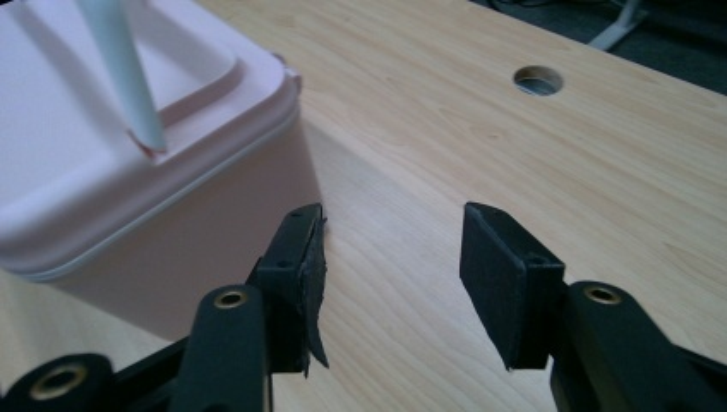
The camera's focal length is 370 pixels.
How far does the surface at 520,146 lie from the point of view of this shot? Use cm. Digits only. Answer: 34.1
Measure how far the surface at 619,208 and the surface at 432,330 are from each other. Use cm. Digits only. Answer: 18.1
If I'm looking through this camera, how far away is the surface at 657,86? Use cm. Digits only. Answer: 36.7
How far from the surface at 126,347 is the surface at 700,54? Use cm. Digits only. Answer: 189.5
